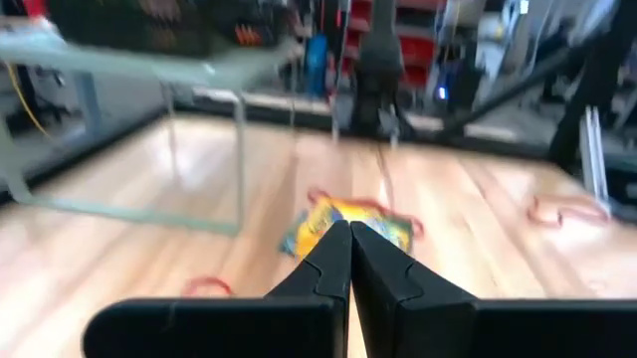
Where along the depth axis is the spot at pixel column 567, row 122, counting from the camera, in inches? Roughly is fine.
Roughly 22 in from the viewpoint.
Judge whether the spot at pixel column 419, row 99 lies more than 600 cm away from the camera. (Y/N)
N
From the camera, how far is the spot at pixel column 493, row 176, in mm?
Looks like 516 mm.
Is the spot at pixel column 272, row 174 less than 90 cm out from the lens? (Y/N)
Y
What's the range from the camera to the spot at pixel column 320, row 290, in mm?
Somewhere near 62 mm.
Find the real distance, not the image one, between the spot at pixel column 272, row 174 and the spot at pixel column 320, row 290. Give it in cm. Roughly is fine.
Somewhere around 38 cm.
